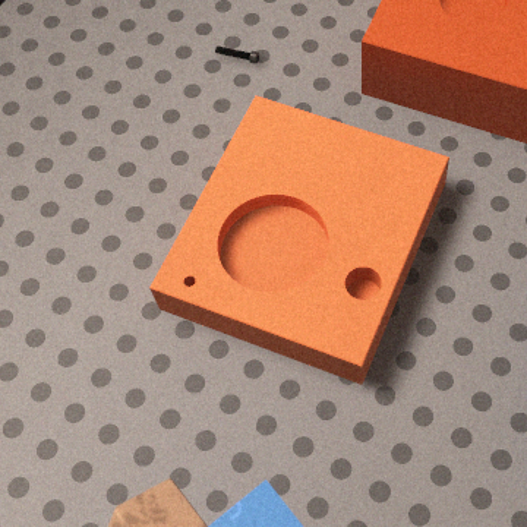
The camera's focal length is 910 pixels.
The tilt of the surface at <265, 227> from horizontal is 0°.
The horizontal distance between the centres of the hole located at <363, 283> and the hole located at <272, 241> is 4.4 cm.
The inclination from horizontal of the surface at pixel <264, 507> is 0°.
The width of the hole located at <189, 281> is 0.5 cm.
